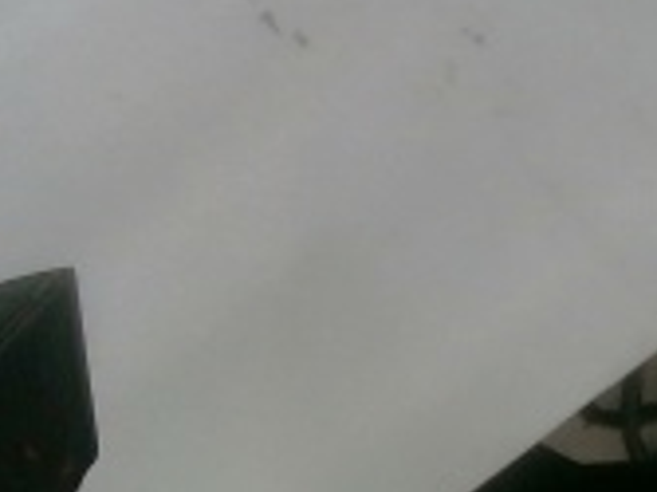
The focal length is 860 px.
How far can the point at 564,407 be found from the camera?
0.29m

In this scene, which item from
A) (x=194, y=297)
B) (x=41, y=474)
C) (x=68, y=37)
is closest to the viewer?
(x=41, y=474)

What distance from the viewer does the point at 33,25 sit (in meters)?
0.25

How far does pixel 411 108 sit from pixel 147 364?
0.383ft

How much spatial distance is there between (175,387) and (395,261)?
8.2 centimetres

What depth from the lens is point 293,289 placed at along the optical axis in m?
0.28

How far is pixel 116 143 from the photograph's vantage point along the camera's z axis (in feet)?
0.85

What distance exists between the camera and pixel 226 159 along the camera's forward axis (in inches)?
10.35

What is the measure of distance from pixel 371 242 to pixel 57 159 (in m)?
0.10

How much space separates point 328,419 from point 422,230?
0.235 feet

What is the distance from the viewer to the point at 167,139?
260mm

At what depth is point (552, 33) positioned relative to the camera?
25.9 centimetres

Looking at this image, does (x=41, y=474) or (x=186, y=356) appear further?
(x=186, y=356)

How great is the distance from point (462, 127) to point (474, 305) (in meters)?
0.06

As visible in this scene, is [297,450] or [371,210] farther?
[297,450]

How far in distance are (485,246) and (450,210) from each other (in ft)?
0.06

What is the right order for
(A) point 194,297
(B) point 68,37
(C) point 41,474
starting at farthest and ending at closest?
(A) point 194,297 → (B) point 68,37 → (C) point 41,474

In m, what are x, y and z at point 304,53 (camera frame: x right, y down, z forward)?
(-0.007, -0.057, 0.256)

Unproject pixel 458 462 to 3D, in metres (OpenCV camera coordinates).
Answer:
(0.046, 0.075, 0.294)

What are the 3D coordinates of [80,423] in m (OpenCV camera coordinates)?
(-0.028, 0.020, 0.099)

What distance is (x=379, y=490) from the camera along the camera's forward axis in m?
0.30

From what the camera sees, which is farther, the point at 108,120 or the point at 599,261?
the point at 599,261

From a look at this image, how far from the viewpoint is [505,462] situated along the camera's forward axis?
0.970 feet
